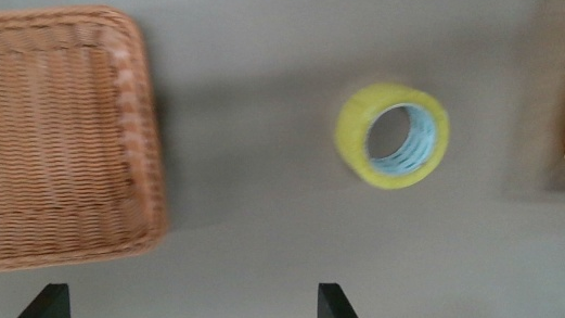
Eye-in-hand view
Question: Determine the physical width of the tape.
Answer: 120 mm

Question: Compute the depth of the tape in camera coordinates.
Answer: 466 mm

